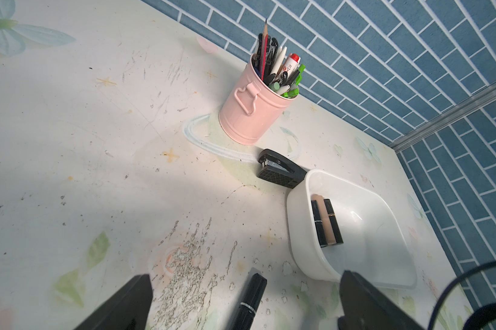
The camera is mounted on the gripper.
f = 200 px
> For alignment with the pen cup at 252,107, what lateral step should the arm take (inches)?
Right by 0.5 in.
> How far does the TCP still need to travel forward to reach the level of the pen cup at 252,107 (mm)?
252 mm.
